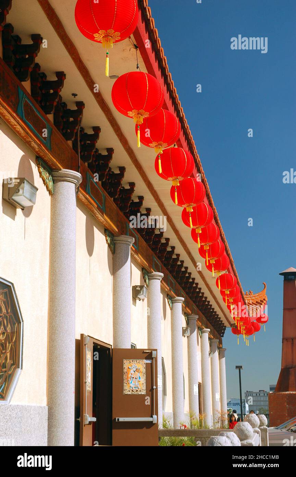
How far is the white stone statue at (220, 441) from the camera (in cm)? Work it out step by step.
Endpoints: (206, 443), (231, 443)
Real span ≈ 29.5 cm
Span in the image = 231 − 206 = 25 px
Focal length ≈ 540 px
Distance = focal length × real span ÷ span in the image = 540 × 29.5 ÷ 25 = 637.2 cm
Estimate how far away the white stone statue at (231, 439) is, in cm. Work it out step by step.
Endpoints: (222, 431), (240, 445)
Real span ≈ 30.2 cm
Span in the image = √((240 − 222)² + (445 − 431)²) = 23 px
Distance = focal length × real span ÷ span in the image = 540 × 30.2 ÷ 23 = 709.0 cm
